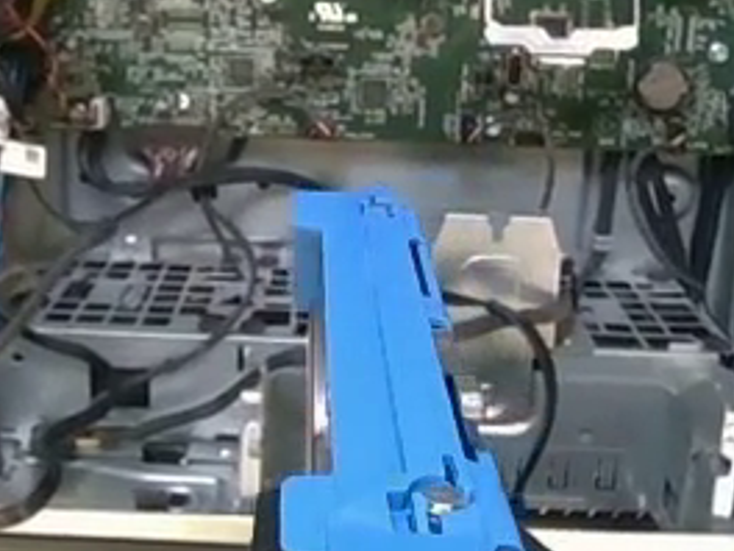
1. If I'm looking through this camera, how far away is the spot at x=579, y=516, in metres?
0.441 metres
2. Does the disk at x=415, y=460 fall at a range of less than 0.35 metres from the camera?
yep
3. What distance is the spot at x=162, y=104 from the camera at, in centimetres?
48.0 centimetres
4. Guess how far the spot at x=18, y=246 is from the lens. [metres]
0.477 metres
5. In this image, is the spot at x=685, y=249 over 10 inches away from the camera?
yep
